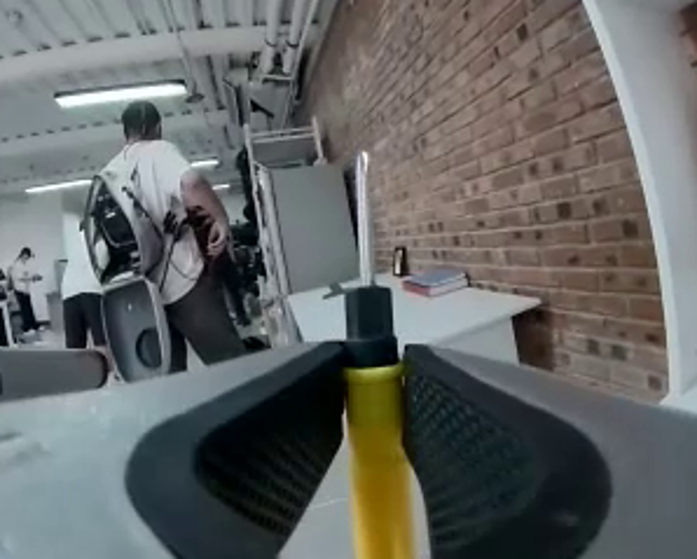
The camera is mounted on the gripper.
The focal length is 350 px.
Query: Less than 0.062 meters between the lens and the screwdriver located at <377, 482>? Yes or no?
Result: No
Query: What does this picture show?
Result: A gripper holds a yellow-handled screwdriver upright in a workspace with a brick wall and a few people in the background.
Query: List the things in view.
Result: A screwdriver, gripper fingers, a white table, books, a brick wall, ceiling lights, a backpack-like rig and several people.
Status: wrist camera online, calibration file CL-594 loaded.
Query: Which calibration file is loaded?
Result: Calibration file CL-594 is loaded.
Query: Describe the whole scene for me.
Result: The wrist camera looks past two black gripper fingers clamped on a screwdriver with a yellow and black handle. Behind it there's a white table with books against a brick wall, and on the left a person in a white T-shirt wears a backpack-like rig. Other people are further back under strip lights.
